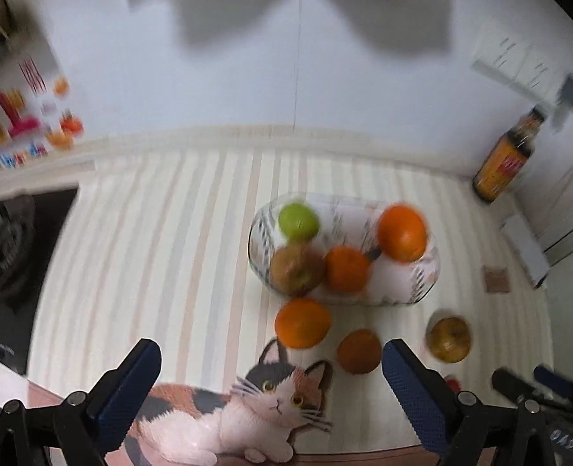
Prompt: How far does pixel (421, 65) lie from the point of view of this shot (cm)?
Response: 30.9 centimeters

Prompt: Compute the depth of pixel (119, 321) in camera coordinates. I need it in cm.
Response: 31.7 centimeters

Prompt: how far behind pixel (402, 294), depth-wise, is pixel (245, 112) (cm)?
Response: 7.7 centimeters

Prompt: What's the spatial distance between pixel (69, 303) and pixel (185, 257) (cm)?
Response: 22.1 centimeters

Prompt: At what distance from the camera does pixel (248, 105) appear (cm)?
Response: 40.4 centimeters

Prompt: What's the camera depth reading for pixel (69, 303) (cm)?
Response: 32.0 centimeters

